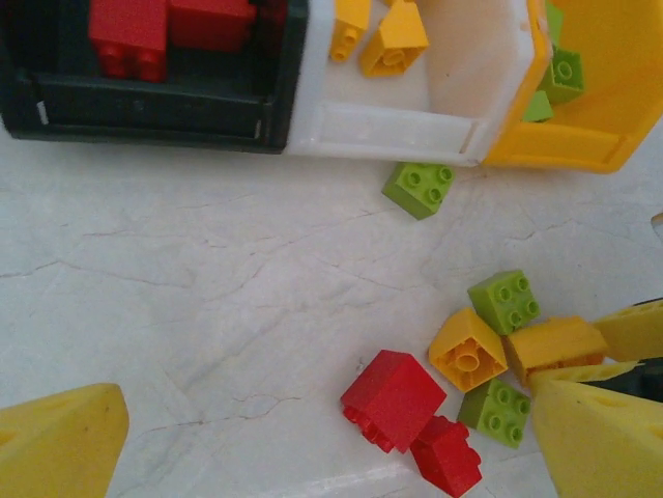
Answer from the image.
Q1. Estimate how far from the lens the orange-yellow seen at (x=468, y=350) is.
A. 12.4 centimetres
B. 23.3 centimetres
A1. B

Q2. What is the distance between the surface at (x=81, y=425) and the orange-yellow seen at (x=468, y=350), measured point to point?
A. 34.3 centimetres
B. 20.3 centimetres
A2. B

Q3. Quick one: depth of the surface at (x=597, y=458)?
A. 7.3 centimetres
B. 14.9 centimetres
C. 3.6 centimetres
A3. A

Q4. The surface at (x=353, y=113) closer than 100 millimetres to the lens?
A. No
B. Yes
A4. A

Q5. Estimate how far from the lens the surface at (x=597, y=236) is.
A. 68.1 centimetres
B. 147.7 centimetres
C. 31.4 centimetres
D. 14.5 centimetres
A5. C

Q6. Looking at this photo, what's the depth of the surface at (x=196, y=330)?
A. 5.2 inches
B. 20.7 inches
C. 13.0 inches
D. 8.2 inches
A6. D

